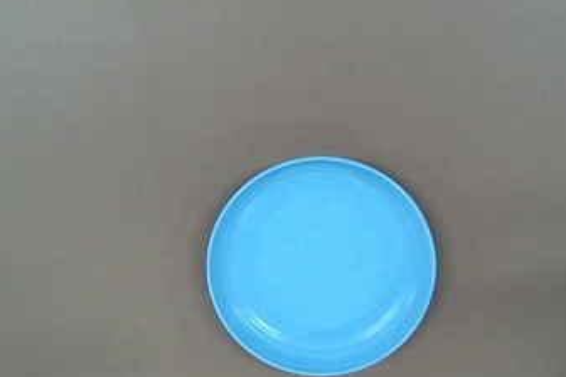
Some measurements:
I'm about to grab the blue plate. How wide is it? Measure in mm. 197 mm
